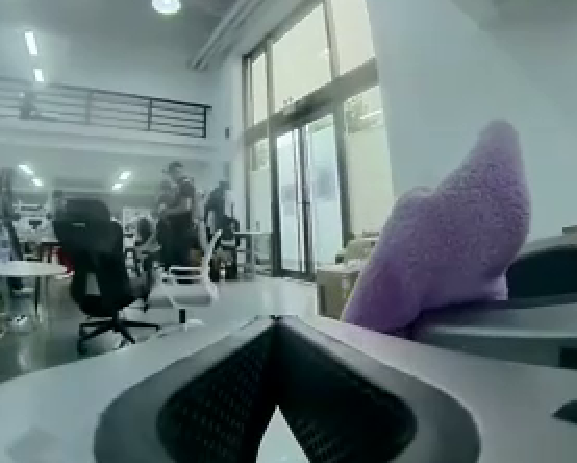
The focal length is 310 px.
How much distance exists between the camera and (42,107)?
4.392 meters

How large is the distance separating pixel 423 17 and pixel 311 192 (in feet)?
8.426

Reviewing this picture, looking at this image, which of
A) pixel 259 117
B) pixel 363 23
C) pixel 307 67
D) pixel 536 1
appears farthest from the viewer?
pixel 259 117

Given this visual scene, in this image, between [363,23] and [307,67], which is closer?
[363,23]

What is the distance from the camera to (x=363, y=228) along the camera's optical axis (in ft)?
11.813

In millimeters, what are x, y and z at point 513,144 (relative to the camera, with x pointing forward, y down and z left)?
(112, -32, -94)

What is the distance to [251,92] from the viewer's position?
17.999ft

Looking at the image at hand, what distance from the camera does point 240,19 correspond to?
456.5 cm

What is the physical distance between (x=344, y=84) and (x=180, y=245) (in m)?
2.717

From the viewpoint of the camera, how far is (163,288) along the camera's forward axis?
2.131 metres

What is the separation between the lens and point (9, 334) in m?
1.863

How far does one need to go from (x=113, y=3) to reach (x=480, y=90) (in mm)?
5946

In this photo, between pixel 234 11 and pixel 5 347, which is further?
pixel 234 11

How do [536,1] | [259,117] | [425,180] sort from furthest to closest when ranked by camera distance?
[259,117], [425,180], [536,1]

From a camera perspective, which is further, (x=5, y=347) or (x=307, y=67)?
(x=307, y=67)

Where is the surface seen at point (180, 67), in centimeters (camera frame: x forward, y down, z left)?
(570.3, -336.0, 227.0)

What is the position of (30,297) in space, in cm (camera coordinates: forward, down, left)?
(275.5, 81.6, 266.1)

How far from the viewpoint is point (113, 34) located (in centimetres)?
477.4

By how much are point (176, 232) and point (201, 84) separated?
14.110 ft

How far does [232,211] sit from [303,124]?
2.040m

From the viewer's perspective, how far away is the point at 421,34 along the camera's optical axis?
2.388 m

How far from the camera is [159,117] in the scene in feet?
18.118

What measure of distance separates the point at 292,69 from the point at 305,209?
2.203 m
